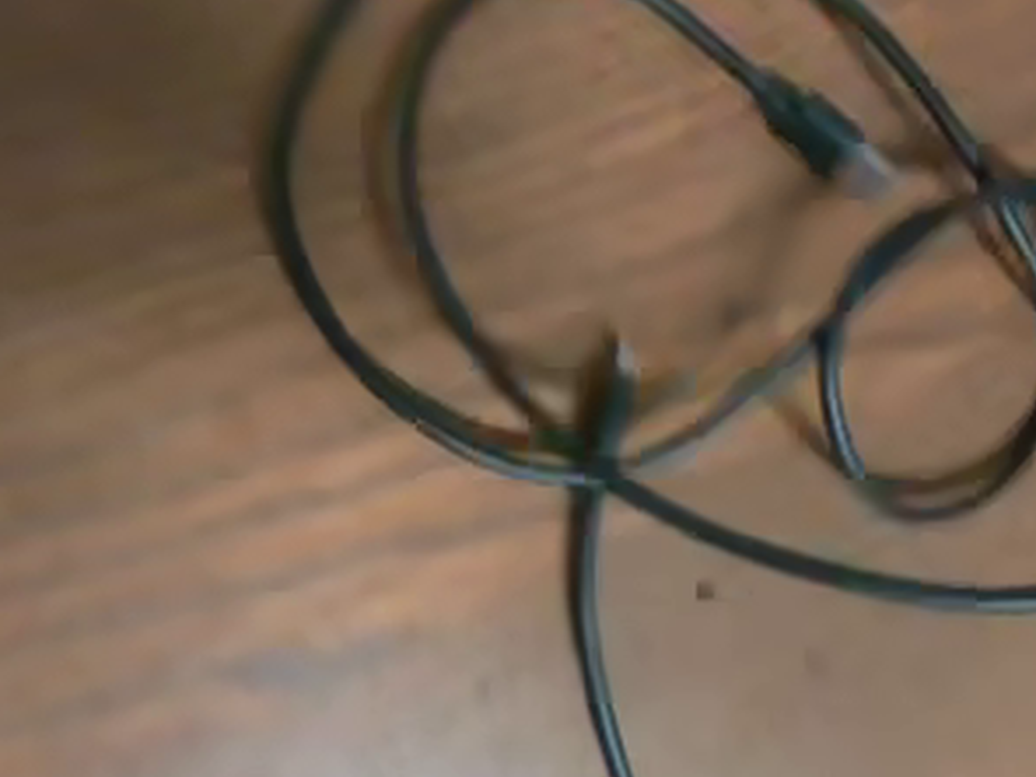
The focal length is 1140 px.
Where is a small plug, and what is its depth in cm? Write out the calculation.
Location: (806, 117)
Edges: (767, 81), (881, 195)
Apparent span = √((881 − 767)² + (195 − 81)²) = 161 px
True span ≈ 4.0 cm
Distance = focal length × true span ÷ apparent span = 1140 × 4.0 ÷ 161 = 28.3 cm
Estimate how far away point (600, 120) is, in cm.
26.1
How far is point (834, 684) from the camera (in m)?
0.28
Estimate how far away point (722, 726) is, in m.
0.27
